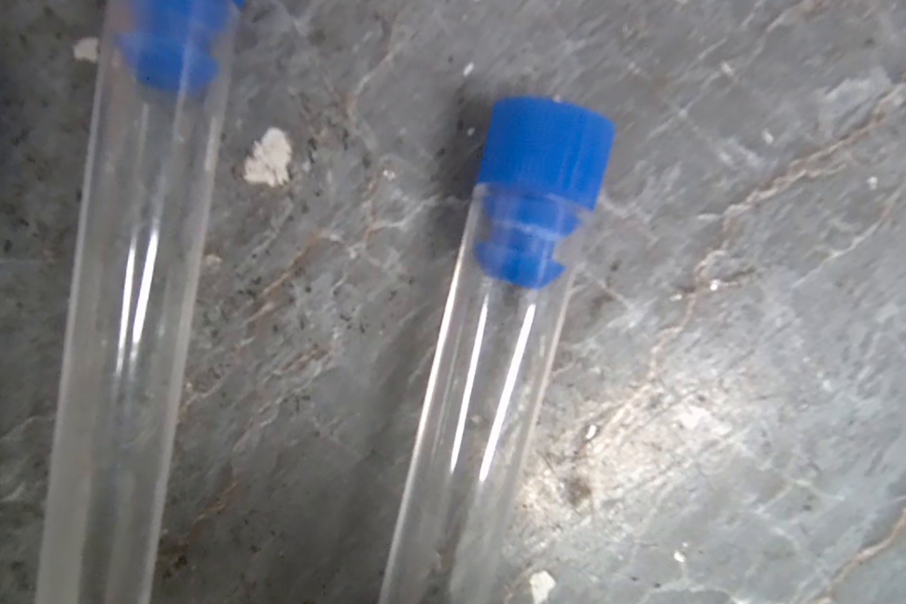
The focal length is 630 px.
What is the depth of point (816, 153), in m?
0.091
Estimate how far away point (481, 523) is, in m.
0.093
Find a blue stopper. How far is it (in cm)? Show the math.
Pixel: (548, 144)
Endpoints: (477, 178), (592, 207)
Span in the image = √((592 − 477)² + (207 − 178)²) = 119 px
Actual span ≈ 1.5 cm
Distance = focal length × actual span / span in the image = 630 × 1.5 / 119 = 7.9 cm
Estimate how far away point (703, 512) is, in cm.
9.7
